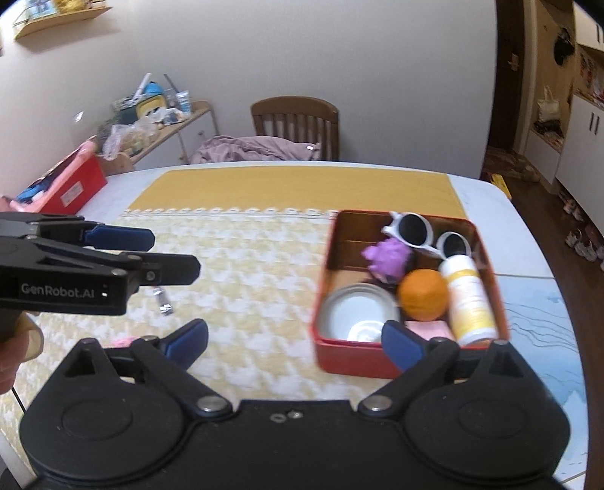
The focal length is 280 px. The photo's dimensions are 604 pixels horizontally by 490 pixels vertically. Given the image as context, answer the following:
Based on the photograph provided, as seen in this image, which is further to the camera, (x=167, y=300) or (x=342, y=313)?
(x=167, y=300)

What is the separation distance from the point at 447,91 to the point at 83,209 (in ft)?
4.592

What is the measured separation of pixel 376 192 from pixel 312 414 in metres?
0.470

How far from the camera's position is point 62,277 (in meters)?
0.082

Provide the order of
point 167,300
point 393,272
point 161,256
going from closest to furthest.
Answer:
point 161,256 < point 393,272 < point 167,300

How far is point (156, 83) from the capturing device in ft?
3.497

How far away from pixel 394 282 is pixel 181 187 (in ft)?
1.666

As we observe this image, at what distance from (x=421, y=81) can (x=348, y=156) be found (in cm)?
49.6

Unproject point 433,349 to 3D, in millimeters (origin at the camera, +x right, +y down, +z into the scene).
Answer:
(45, 30, 81)

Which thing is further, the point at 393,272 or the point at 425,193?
the point at 425,193

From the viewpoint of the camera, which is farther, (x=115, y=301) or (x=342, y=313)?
(x=342, y=313)

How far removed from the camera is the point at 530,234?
0.363 metres

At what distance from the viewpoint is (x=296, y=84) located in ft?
3.428

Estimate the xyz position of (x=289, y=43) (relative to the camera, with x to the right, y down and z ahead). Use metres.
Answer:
(-0.028, -0.889, 0.917)

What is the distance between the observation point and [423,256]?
1.029ft

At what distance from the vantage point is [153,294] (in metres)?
0.361

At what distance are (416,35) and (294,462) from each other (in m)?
1.276

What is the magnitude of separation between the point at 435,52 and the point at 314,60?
0.511 meters

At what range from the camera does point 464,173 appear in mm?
1140

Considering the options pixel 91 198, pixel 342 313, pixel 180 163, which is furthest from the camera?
pixel 180 163

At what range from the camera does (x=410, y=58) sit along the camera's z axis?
0.857m

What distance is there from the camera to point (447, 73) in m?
0.852

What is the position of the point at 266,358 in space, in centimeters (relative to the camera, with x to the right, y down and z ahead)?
(-3.1, 10.5, 27.9)
